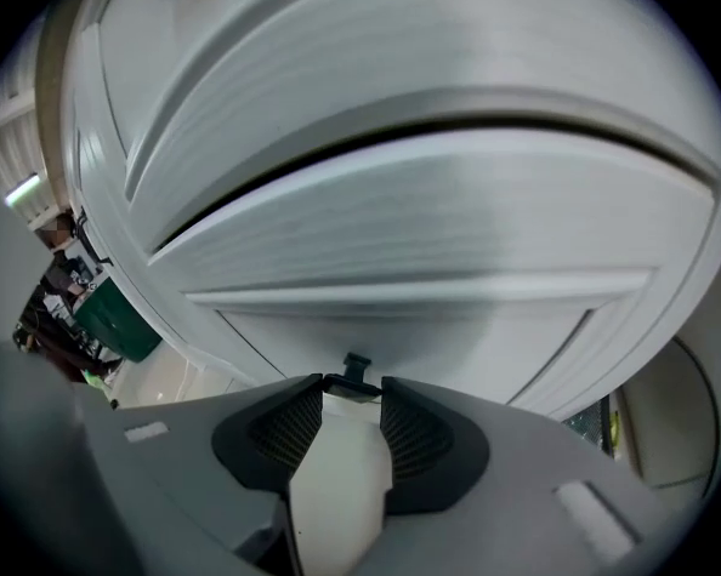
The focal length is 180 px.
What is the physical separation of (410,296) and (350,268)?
2.3 centimetres

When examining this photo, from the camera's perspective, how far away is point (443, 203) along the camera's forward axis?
4.1 cm

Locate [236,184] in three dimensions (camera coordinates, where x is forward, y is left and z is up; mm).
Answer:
(50, 42, 35)

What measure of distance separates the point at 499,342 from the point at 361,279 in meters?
0.072

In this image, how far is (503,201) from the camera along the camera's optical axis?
36 mm

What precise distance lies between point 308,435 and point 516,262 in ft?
0.422

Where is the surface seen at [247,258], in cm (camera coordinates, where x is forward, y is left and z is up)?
(7.8, 5.4, 1.4)

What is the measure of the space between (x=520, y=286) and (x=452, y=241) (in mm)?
30

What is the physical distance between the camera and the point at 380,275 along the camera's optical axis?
0.202ft

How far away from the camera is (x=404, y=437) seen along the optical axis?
0.073 meters

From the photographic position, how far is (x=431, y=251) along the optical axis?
0.051m

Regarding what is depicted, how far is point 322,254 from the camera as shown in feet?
0.198

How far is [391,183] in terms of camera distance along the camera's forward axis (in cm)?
4.0

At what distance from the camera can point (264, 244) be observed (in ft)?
0.205

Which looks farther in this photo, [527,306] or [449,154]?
[527,306]

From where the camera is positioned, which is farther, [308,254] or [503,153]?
[308,254]

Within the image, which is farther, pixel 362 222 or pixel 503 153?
pixel 362 222
